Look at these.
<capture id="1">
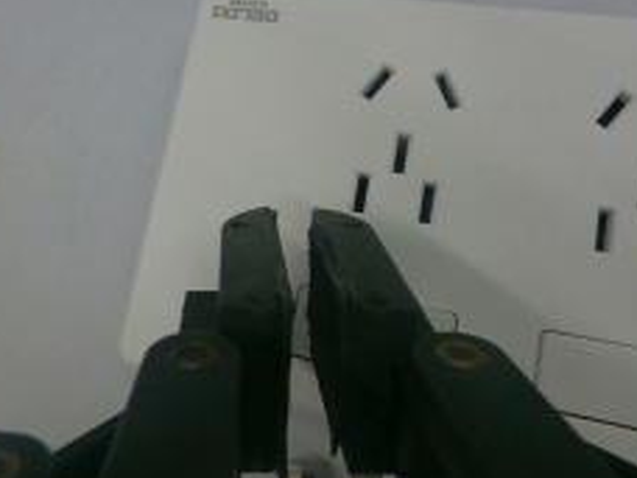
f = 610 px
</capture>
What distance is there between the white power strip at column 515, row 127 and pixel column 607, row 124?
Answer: 0.016 m.
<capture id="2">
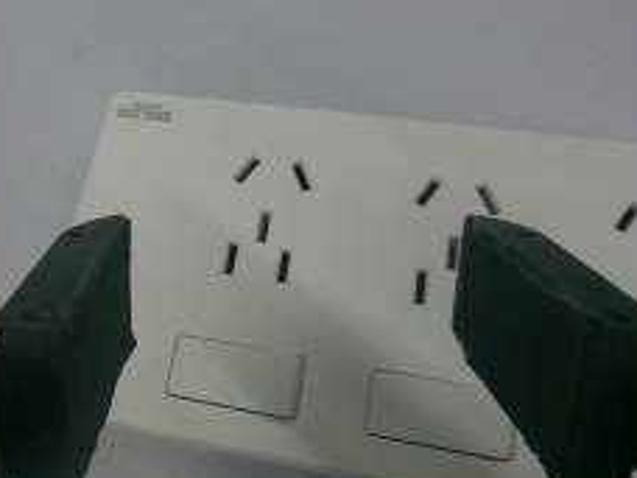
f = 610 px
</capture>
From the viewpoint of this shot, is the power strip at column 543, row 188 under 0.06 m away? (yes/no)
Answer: No.
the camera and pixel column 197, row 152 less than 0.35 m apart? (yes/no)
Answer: Yes.
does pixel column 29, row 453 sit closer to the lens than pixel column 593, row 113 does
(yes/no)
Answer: Yes.
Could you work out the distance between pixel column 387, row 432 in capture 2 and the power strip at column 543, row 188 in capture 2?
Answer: 0.067 m.
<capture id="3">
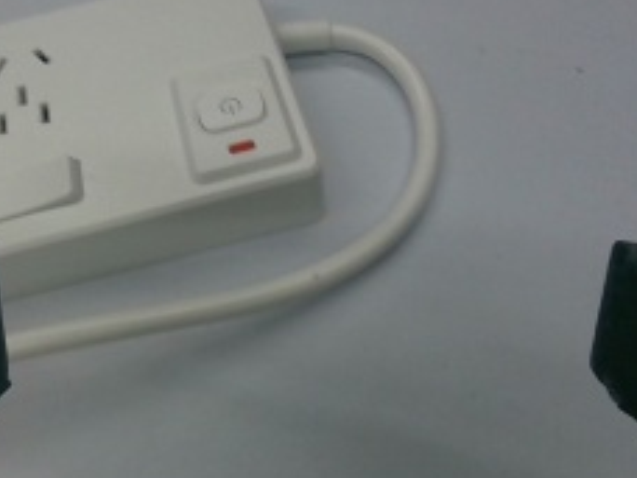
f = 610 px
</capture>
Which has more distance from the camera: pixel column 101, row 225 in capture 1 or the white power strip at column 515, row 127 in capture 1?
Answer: Pixel column 101, row 225 in capture 1.
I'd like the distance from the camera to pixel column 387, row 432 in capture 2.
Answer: 0.133 m.
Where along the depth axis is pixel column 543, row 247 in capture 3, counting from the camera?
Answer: 0.174 m.
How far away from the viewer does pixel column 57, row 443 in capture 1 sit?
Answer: 0.140 m.
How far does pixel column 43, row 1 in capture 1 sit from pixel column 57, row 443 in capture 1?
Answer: 0.121 m.
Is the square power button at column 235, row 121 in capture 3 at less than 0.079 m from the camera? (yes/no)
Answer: No.
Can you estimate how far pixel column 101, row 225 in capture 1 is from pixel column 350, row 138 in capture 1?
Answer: 0.068 m.
